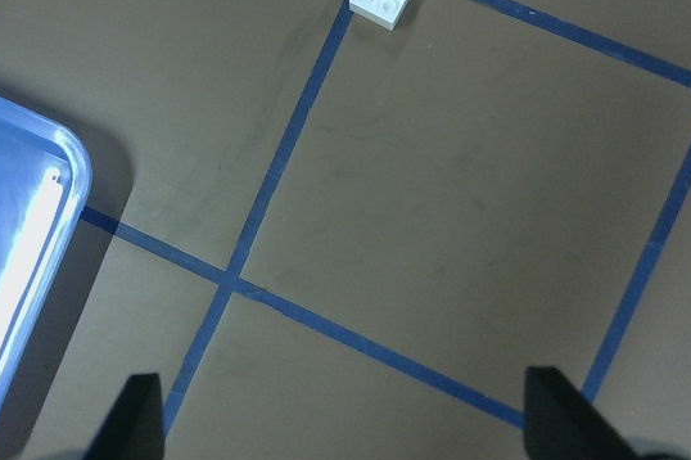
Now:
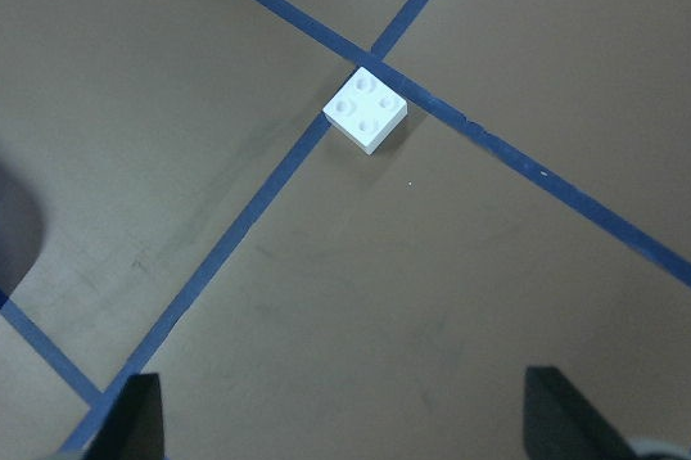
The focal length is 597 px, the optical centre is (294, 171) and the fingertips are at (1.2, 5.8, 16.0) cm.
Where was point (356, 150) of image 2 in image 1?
[379, 29]
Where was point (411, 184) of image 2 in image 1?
[431, 46]
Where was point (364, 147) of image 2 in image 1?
[388, 24]
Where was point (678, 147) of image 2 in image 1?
out of view
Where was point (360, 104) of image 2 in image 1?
out of view
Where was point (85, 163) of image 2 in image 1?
[150, 96]
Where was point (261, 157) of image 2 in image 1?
[301, 54]
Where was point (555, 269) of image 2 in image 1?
[554, 84]
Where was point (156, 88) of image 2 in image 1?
[192, 16]
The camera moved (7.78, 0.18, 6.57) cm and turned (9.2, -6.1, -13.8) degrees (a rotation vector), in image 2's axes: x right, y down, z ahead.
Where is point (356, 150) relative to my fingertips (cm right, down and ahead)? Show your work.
Match in image 1: (379, 29)
Lens distortion: small
With the camera's turn undone = (379, 29) rotated by (-9.2, 6.1, 13.8) degrees = (462, 156)
Parallax in x = 462 - 356 = 106 px
Pixels from centre = 462 - 294 = 168 px
Depth = (focal length * move right - pixels from centre * move ahead) / parallax = (597 * 7.78 - 168 * 6.57) / 106 = (4644.66 - 1103.76) / 106 = 3540.9 / 106 = 33.4 cm
Right of the camera = (x - centre x) * depth / focal length = (356 - 294) * 33.4 / 597 = 3.5 cm
Down from the camera = (y - centre y) * depth / focal length = (150 - 171) * 33.4 / 597 = -1.2 cm
Offset = (right, down, depth) - fingertips = (3.5, -1.2, 33.4) - (1.2, 5.8, 16.0) = (2.3, -7.0, 17.4) cm
Between the fingers? no
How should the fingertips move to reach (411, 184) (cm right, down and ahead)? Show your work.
Match in image 1: (431, 46)
Lens distortion: small
With the camera's turn undone = (431, 46) rotated by (-9.2, 6.1, 13.8) degrees = (512, 185)
Parallax in x = 512 - 411 = 101 px
Pixels from centre = 512 - 294 = 218 px
Depth = (focal length * move right - pixels from centre * move ahead) / parallax = (597 * 7.78 - 218 * 6.57) / 101 = (4644.66 - 1432.26) / 101 = 3212.4 / 101 = 31.8 cm
Right of the camera = (x - centre x) * depth / focal length = (411 - 294) * 31.8 / 597 = 6.2 cm
Down from the camera = (y - centre y) * depth / focal length = (184 - 171) * 31.8 / 597 = 0.7 cm
Offset = (right, down, depth) - fingertips = (6.2, 0.7, 31.8) - (1.2, 5.8, 16.0) = (5.0, -5.1, 15.8) cm
Between the fingers? no
